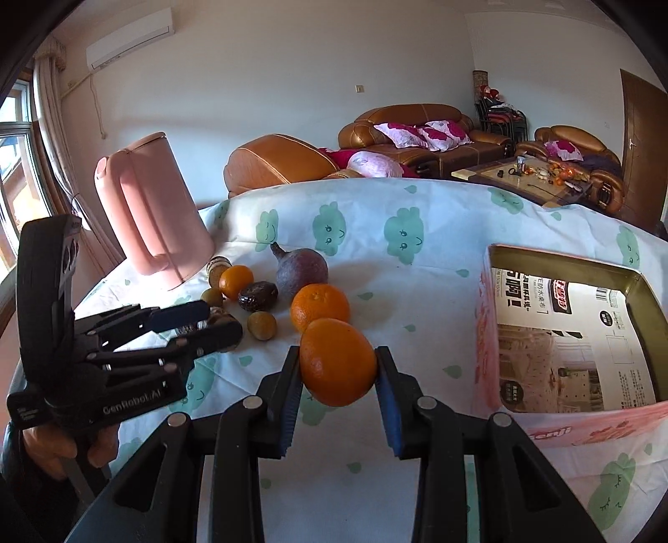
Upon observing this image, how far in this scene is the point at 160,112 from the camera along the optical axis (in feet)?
4.424

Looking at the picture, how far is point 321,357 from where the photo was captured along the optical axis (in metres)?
0.098

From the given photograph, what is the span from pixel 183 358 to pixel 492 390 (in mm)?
161

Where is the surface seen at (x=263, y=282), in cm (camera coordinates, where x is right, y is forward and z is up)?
(-7.1, 24.0, 0.5)

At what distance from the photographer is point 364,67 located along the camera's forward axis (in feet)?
6.540

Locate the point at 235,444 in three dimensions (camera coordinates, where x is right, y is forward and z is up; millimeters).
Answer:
(-28, 57, -43)

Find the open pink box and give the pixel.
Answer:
[563,414]

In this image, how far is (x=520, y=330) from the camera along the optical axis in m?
0.165

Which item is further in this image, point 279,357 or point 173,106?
point 173,106

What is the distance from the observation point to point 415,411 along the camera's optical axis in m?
0.073

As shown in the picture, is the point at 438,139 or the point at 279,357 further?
the point at 438,139

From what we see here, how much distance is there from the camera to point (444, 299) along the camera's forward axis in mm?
210

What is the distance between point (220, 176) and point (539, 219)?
2331 mm

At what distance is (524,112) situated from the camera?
92.80 inches

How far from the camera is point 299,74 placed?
1768mm

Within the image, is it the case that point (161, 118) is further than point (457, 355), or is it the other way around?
point (161, 118)

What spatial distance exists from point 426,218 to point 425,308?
3.94 inches

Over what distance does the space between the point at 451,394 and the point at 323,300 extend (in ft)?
0.369
